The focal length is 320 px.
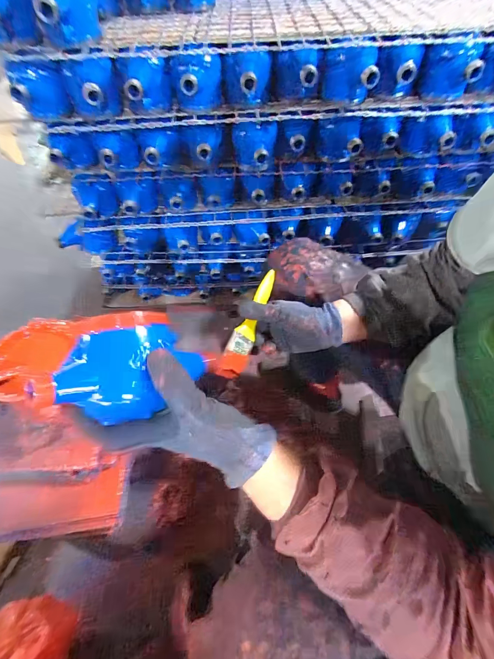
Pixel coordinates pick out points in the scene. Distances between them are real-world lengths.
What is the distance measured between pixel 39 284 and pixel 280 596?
1338 mm

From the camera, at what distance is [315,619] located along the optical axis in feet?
0.825

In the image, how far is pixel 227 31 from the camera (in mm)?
502

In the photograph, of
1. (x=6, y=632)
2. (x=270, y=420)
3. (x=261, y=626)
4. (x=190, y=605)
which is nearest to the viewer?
(x=261, y=626)

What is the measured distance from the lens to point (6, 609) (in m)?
0.448

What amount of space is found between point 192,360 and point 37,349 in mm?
329

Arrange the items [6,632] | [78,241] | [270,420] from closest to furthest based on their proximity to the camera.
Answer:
1. [6,632]
2. [78,241]
3. [270,420]

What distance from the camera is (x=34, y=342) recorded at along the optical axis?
503mm

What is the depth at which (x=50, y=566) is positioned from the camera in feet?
2.324

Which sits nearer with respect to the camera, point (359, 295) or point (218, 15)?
point (359, 295)

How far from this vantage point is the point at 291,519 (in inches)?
9.51

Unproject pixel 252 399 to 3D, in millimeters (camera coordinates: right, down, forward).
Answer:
(15, 182, 831)

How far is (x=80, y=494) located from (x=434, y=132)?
850 mm

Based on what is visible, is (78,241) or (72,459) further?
(78,241)

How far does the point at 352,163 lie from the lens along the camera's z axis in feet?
2.120

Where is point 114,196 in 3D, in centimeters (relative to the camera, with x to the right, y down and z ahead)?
(-27.2, -27.4, 65.3)

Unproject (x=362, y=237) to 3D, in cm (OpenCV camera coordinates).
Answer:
(26.9, -21.3, 73.7)

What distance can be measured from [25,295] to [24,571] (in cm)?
92.0

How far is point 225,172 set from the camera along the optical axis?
63.7cm

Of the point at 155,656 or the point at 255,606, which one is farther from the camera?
the point at 155,656

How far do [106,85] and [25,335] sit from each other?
41.7 cm

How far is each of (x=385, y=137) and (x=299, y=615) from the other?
0.685 m

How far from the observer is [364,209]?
2.330 feet
